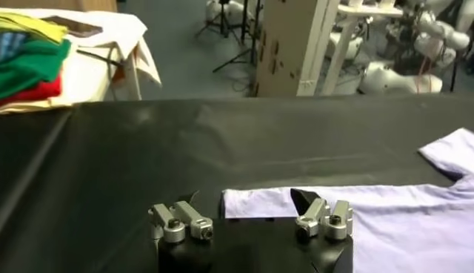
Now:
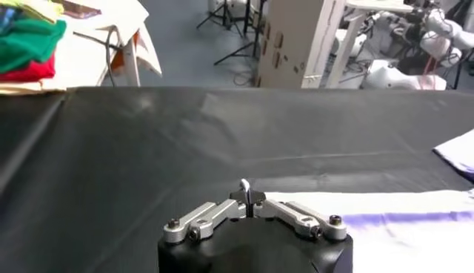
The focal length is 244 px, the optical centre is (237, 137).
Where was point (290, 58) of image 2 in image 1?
[286, 64]
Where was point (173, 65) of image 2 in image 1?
[173, 74]
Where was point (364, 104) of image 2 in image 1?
[350, 109]
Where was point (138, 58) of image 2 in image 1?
[138, 70]
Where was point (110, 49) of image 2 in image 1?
[111, 65]
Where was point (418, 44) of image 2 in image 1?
[412, 46]
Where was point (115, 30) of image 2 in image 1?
[115, 46]
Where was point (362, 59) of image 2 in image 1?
[359, 62]
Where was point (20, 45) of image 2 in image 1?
[30, 67]
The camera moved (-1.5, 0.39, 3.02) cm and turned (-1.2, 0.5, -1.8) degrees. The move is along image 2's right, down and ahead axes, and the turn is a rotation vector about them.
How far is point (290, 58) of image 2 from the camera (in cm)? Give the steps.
Match in image 1: (286, 64)
Lens distortion: small
With the camera's turn undone = (286, 64) rotated by (1.2, -0.5, 1.8) degrees = (286, 60)
Shift in x = 286 − 290 = -4 px, too small to triangulate
Depth ≈ 139.5 cm
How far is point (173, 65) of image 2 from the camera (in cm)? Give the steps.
Match in image 1: (173, 74)
Lens distortion: small
With the camera's turn undone = (173, 74) rotated by (1.2, -0.5, 1.8) degrees = (172, 66)
Shift in x = 172 − 173 = -1 px, too small to triangulate
Depth ≈ 222.6 cm
